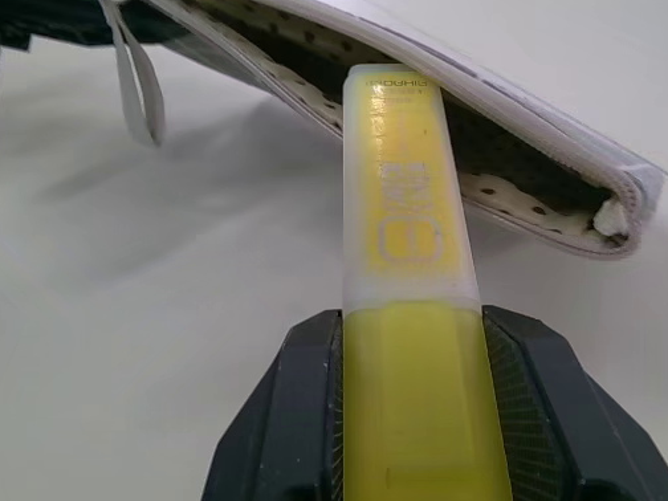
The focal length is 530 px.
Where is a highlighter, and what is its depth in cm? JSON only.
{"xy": [412, 325], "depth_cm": 8.8}
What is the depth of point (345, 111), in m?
0.127
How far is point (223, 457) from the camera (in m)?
0.063
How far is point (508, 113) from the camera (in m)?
0.127
